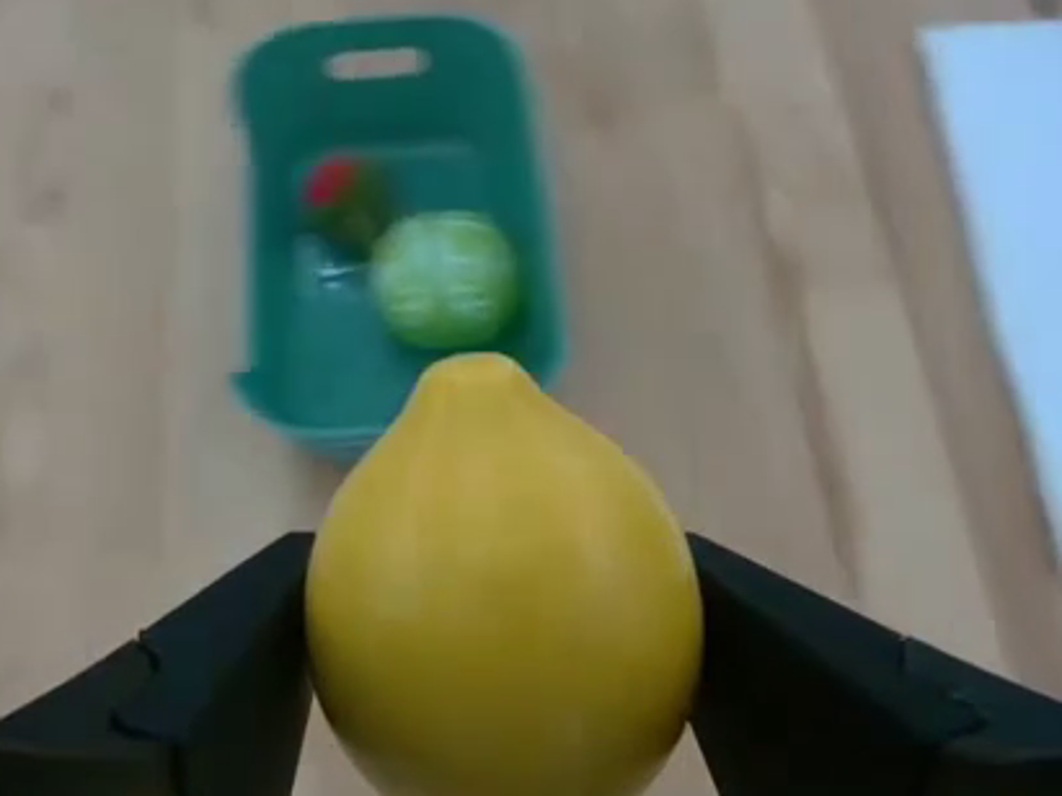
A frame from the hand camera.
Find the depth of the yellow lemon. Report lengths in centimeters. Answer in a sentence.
I'd say 8.2 cm.
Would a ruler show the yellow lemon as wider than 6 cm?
no
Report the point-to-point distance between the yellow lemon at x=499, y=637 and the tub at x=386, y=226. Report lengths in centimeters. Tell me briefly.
About 25.5 cm, straight-line.
